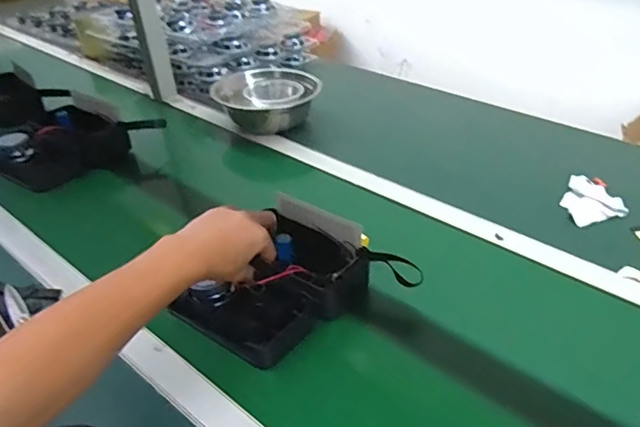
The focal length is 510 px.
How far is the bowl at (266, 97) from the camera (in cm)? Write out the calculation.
Opposite edges: (211, 97), (322, 85)
Real span ≈ 22.5 cm
Apparent span = √((322 − 211)² + (97 − 85)²) = 112 px
Distance = focal length × real span ÷ apparent span = 510 × 22.5 ÷ 112 = 102.5 cm
